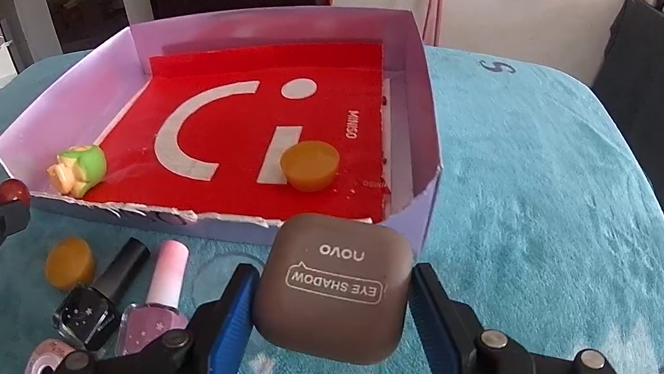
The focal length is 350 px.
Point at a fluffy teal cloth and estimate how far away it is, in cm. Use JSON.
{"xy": [533, 243], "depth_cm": 18.8}
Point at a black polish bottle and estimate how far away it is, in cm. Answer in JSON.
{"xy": [99, 304], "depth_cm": 14.8}
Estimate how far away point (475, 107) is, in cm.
29.1
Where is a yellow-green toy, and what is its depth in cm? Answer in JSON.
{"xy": [80, 170], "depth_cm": 20.2}
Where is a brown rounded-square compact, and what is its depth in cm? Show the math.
Position in the image: (335, 289)
Edge pixels: (262, 274), (407, 302)
Span in the image = sqrt((407 - 262)^2 + (302 - 274)^2) = 148 px
True span ≈ 4.6 cm
Distance from the camera = focal length * true span / span in the image = 350 * 4.6 / 148 = 10.9 cm
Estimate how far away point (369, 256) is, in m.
0.110
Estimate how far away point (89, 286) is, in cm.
15.7
